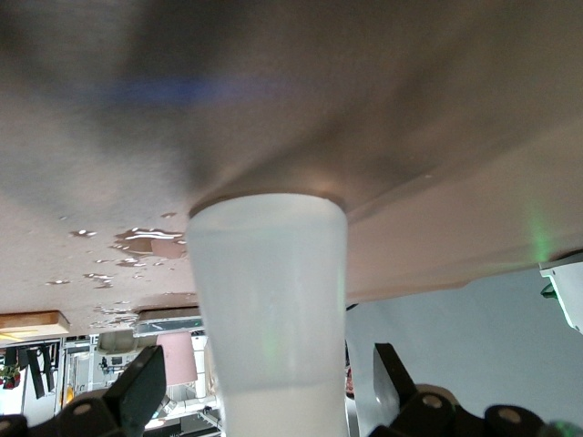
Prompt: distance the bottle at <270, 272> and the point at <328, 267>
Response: Around 1.0 in

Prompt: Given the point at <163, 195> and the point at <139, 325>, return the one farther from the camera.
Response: The point at <139, 325>

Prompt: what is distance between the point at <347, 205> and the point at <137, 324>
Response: Around 20.4 in

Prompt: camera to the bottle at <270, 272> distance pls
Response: Around 5.0 in

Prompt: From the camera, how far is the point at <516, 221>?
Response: Around 8.8 in

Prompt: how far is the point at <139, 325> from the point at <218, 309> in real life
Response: Around 19.3 in

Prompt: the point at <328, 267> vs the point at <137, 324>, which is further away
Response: The point at <137, 324>

